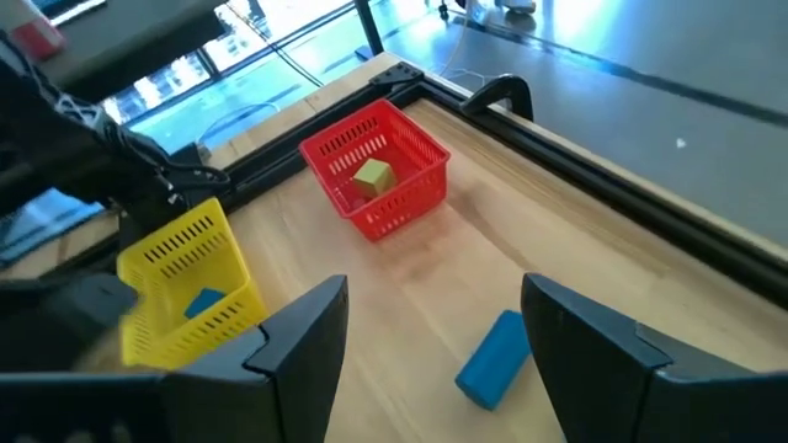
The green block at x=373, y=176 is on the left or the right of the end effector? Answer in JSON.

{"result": "left"}

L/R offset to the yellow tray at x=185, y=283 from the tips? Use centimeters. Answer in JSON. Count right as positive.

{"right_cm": -24.9}

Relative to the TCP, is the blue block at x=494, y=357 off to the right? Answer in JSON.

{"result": true}

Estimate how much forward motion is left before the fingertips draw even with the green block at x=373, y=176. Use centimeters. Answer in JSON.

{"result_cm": 31.3}

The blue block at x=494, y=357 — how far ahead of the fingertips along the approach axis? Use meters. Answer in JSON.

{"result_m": 0.117}

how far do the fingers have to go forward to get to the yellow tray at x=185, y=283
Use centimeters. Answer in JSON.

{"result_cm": 28.6}

